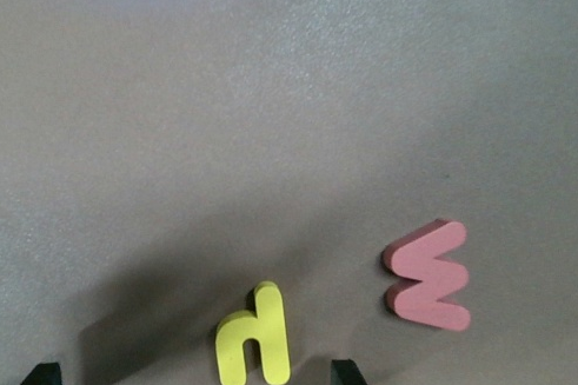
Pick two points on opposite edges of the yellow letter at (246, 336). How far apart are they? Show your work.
Physical span ≈ 2.3 cm
Edges: (215, 340), (285, 332)
Span in the image = √((285 - 215)² + (340 - 332)²) = 70 px
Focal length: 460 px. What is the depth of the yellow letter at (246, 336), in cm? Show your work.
Depth = focal length · physical span / span in the image = 460 · 2.3 / 70 = 15.1 cm
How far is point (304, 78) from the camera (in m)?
0.143
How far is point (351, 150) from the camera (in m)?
0.145
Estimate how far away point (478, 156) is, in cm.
14.5
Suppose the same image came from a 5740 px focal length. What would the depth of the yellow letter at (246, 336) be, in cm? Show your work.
Depth = focal length · physical span / span in the image = 5740 · 2.3 / 70 = 188.6 cm
